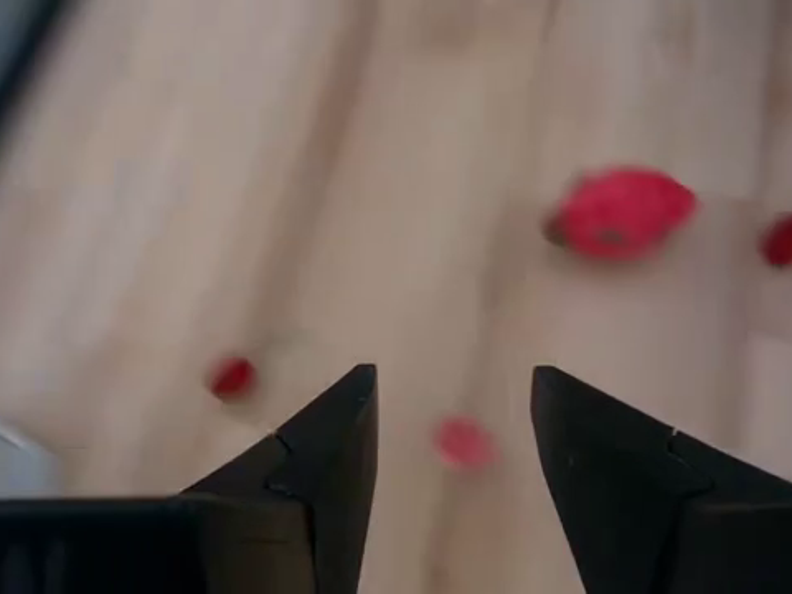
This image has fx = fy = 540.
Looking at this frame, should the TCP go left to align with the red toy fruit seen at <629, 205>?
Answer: Nope.
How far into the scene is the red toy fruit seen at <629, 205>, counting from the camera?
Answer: 26.1 cm.
